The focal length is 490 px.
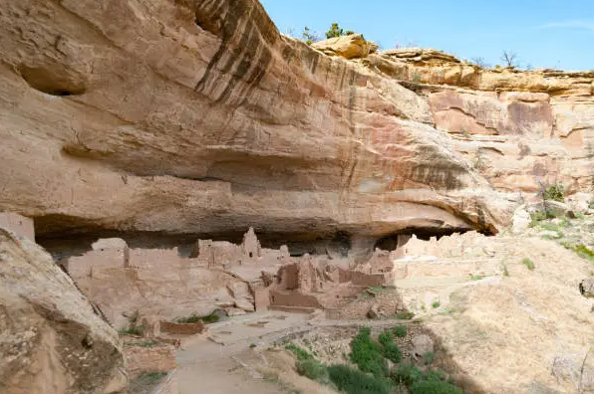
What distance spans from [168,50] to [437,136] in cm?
1310

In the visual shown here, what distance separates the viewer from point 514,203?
2195cm

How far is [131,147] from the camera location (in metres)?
12.9

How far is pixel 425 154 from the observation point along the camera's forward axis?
1992cm

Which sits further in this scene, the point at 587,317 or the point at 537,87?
the point at 537,87

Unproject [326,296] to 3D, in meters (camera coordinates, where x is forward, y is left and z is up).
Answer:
(14.76, -0.88, -3.02)

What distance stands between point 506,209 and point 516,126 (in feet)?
20.0

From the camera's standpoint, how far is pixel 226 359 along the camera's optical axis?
9.47 meters

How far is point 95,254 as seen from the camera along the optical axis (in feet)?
39.7

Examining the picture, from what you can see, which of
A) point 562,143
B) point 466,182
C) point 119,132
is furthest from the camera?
point 562,143

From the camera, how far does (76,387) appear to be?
3206 mm

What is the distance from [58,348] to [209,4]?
937 cm

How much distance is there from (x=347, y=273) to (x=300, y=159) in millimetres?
4166

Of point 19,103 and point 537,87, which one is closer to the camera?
point 19,103

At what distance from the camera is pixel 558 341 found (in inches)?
505

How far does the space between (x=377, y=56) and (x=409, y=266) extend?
10.6 m

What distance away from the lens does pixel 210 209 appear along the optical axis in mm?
16209

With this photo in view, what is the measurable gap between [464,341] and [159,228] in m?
9.65

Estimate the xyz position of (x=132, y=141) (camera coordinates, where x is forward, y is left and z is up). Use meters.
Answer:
(12.75, 4.30, 1.44)

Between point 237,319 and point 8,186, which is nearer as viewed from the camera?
point 8,186

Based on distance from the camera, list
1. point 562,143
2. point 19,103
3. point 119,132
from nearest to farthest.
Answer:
point 19,103
point 119,132
point 562,143

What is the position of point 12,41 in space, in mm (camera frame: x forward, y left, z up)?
(9014, 5258, 2882)

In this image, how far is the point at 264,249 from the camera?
17034 millimetres
